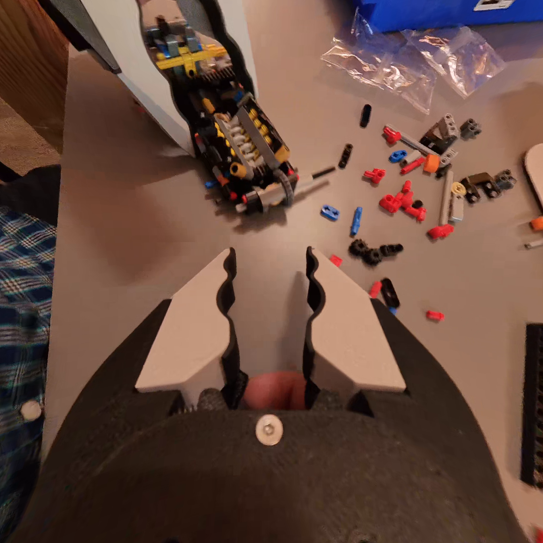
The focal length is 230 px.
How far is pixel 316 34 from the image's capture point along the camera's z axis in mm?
236

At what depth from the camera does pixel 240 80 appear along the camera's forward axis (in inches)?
7.15

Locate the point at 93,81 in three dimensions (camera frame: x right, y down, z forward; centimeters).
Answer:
(-15.6, -16.6, 20.0)

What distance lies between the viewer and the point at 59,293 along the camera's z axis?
15.2cm

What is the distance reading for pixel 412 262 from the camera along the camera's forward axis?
176 millimetres

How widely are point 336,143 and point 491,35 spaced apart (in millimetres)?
246

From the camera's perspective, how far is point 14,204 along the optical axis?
23.3 cm

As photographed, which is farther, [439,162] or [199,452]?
[439,162]

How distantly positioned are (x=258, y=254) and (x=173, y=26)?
0.194 metres

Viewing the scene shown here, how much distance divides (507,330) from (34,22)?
28.80 inches

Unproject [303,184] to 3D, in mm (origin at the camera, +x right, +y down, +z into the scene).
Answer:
(24, -68, 178)

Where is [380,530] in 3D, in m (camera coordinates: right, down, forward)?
(0.018, 0.042, 0.038)

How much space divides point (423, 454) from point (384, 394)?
0.015m

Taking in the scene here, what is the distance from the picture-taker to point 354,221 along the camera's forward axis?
0.581ft

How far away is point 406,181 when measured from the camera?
19.0 cm

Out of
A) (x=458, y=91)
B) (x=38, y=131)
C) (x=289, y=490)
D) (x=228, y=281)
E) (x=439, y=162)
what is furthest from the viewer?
(x=38, y=131)

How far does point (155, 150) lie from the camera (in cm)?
18.6

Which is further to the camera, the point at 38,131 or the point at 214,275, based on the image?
the point at 38,131

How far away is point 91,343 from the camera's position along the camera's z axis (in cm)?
14.5

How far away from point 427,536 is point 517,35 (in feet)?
1.499

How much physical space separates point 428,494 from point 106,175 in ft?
0.778

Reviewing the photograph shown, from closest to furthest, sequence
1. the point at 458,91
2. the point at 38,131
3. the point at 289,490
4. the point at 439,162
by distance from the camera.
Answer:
the point at 289,490
the point at 439,162
the point at 458,91
the point at 38,131

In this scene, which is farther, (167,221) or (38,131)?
(38,131)
